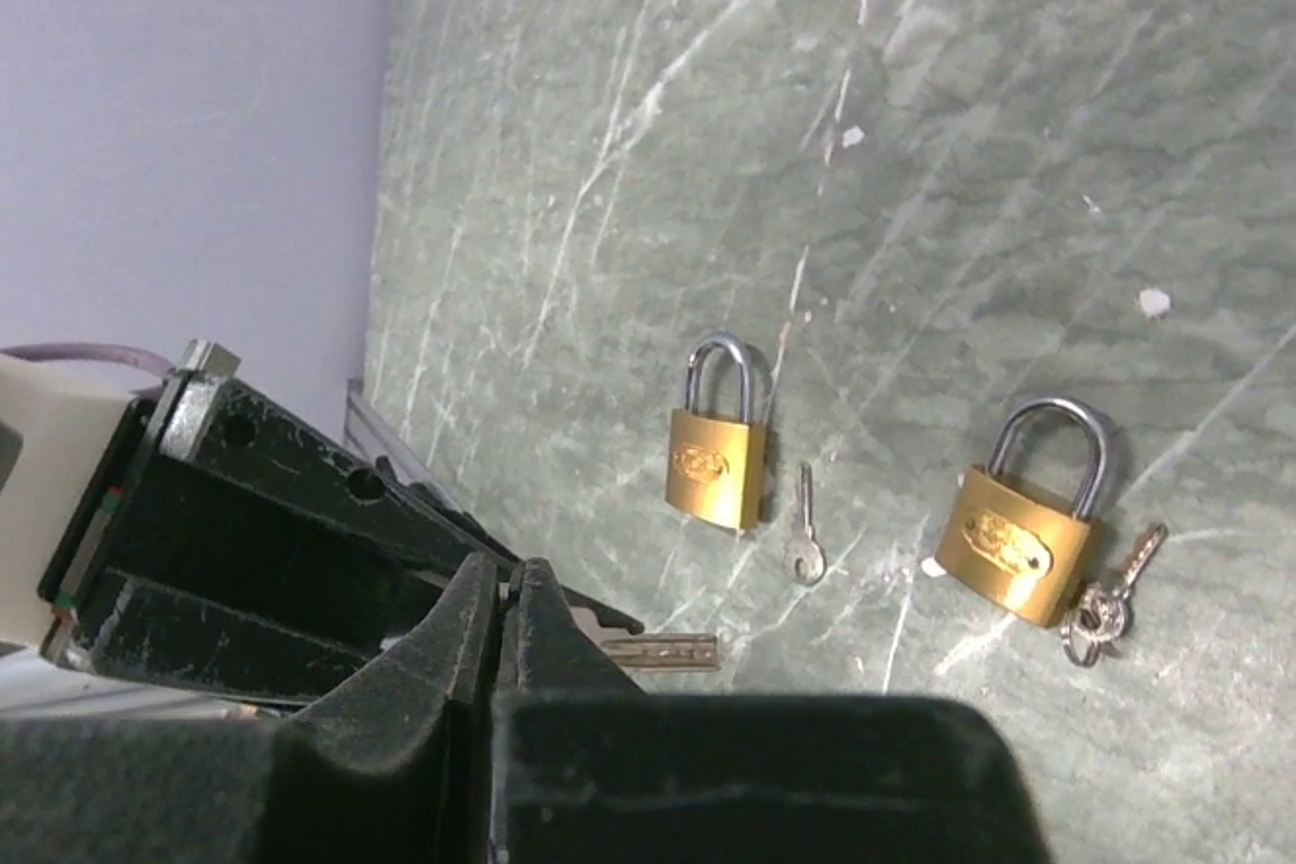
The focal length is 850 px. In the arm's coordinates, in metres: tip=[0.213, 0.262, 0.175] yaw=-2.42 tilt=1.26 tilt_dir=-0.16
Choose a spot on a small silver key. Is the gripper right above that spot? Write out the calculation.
Small silver key: pixel (1099, 620)
Where the gripper would land: (1047, 525)
Error right in the picture ≈ 0.008 m
Error up in the picture ≈ -0.024 m
Picture right, in the arm's axes = (cos(yaw), sin(yaw)) = (cos(-2.42), sin(-2.42)) = (-0.751, -0.661)
Picture up, in the arm's axes = (-sin(yaw), cos(yaw)) = (0.661, -0.751)
Move = error right × picture right + error up × picture up = 0.008 × (-0.751, -0.661) + (-0.024) × (0.661, -0.751) = (-0.022, 0.013) m
New position = tip + move = (0.213, 0.262) + (-0.022, 0.013) = (0.191, 0.275) m
Distance to move = √((-0.022)² + 0.013²) = 0.026 m
Lined up (within 0.02 m)? 0.026 ≥ 0.02, so no
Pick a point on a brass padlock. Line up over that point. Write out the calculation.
Brass padlock: pixel (1011, 548)
Where the gripper would land: (1047, 525)
Error right in the picture ≈ -0.009 m
Error up in the picture ≈ -0.007 m
Picture right, in the arm's axes = (cos(yaw), sin(yaw)) = (cos(-2.42), sin(-2.42)) = (-0.751, -0.661)
Picture up, in the arm's axes = (-sin(yaw), cos(yaw)) = (0.661, -0.751)
Move = error right × picture right + error up × picture up = -0.009 × (-0.751, -0.661) + (-0.007) × (0.661, -0.751) = (0.002, 0.011) m
New position = tip + move = (0.213, 0.262) + (0.002, 0.011) = (0.215, 0.273) m
Distance to move = √(0.002² + 0.011²) = 0.011 m
Lined up before the move (within 0.02 m)? 0.011 < 0.02, so yes
